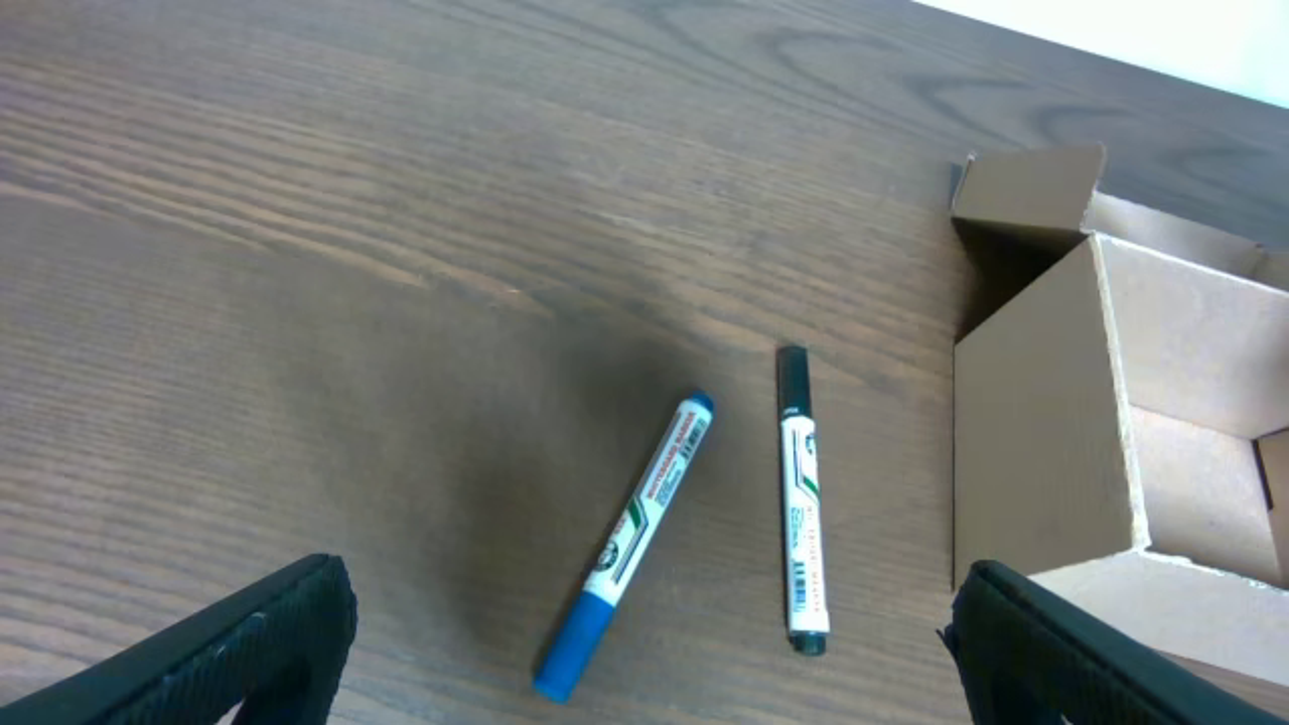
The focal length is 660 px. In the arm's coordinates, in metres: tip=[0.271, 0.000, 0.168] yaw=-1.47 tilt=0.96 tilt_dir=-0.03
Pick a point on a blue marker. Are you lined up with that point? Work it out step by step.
Blue marker: at (589, 621)
Going straight down, the gripper lands at: (557, 667)
Gap right in the image ≈ 0.011 m
Gap up in the image ≈ 0.016 m
Image right, in the arm's axes = (cos(yaw), sin(yaw)) = (cos(-1.47), sin(-1.47)) = (0.101, -0.995)
Image up, in the arm's axes = (-sin(yaw), cos(yaw)) = (0.995, 0.101)
Move = gap right × image right + gap up × image up = 0.011 × (0.101, -0.995) + 0.016 × (0.995, 0.101) = (0.017, -0.009) m
New position = tip + move = (0.271, 0.000) + (0.017, -0.009) = (0.288, -0.009) m
Distance to move = √(0.017² + (-0.009)²) = 0.019 m
Lined up (within 0.02 m)? 0.019 < 0.02, so yes
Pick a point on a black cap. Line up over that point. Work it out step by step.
Black cap: at (794, 369)
Going straight down, the gripper lands at: (557, 667)
Gap right in the image ≈ 0.104 m
Gap up in the image ≈ 0.134 m
Image right, in the arm's axes = (cos(yaw), sin(yaw)) = (cos(-1.47), sin(-1.47)) = (0.101, -0.995)
Image up, in the arm's axes = (-sin(yaw), cos(yaw)) = (0.995, 0.101)
Move = gap right × image right + gap up × image up = 0.104 × (0.101, -0.995) + 0.134 × (0.995, 0.101) = (0.144, -0.090) m
New position = tip + move = (0.271, 0.000) + (0.144, -0.090) = (0.415, -0.090) m
Distance to move = √(0.144² + (-0.090)²) = 0.170 m
Lined up to begin with (within 0.02 m)? 0.170 ≥ 0.02, so no
